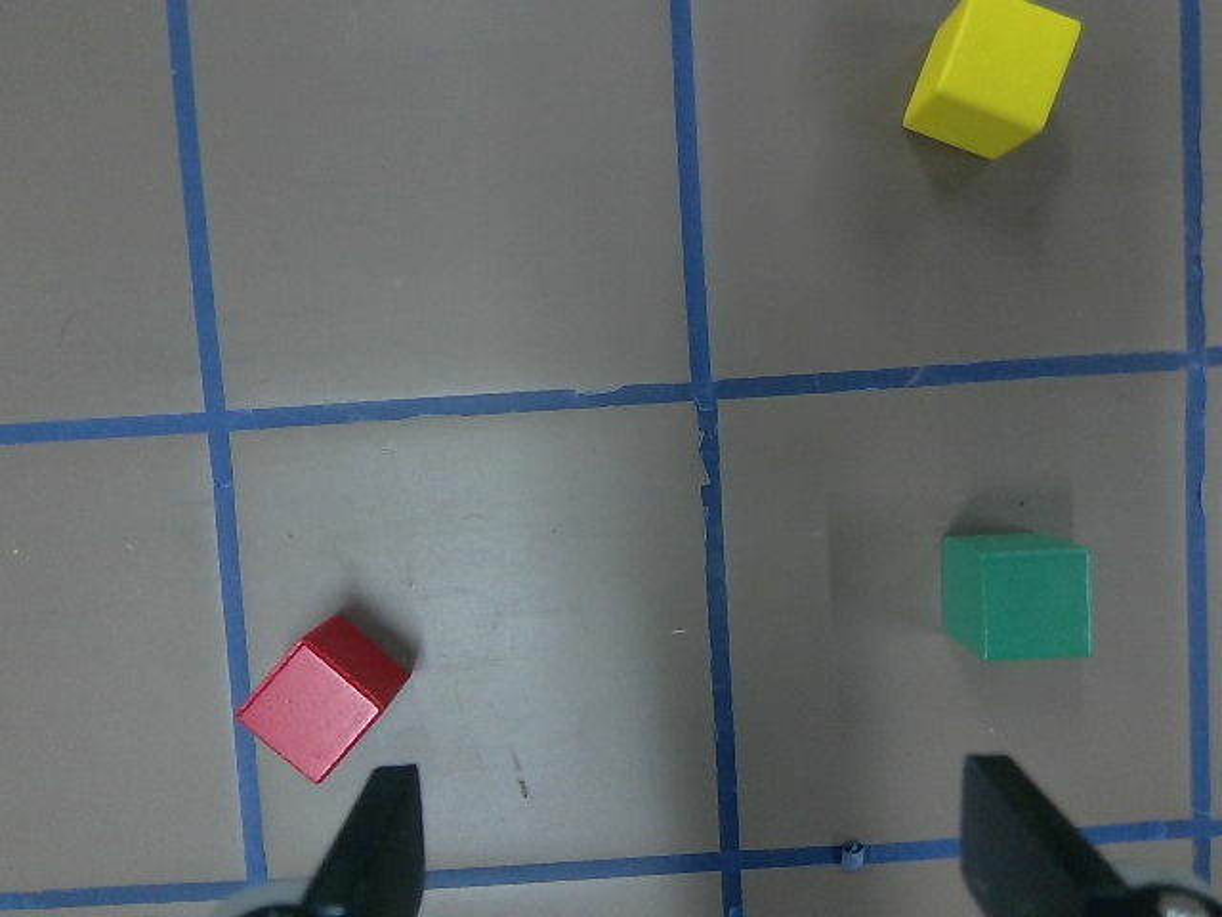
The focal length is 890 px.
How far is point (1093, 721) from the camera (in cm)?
44.6
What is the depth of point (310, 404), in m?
0.437
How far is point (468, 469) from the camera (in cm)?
43.9
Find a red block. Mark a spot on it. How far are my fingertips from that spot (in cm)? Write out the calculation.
Where the fingertips would meet: pixel (684, 779), depth: about 16.0 cm
Red block: pixel (333, 686), depth: about 39.5 cm
Ahead = object depth - fingertip depth = 39.5 - 16.0 = 23.5 cm
Right of the fingertips: about -13.8 cm
Down from the fingertips: about 4.3 cm
Distance = sqrt(ahead^2 + right^2 + down^2) = sqrt(23.5^2 + (-13.8)^2 + 4.3^2) = 27.6 cm
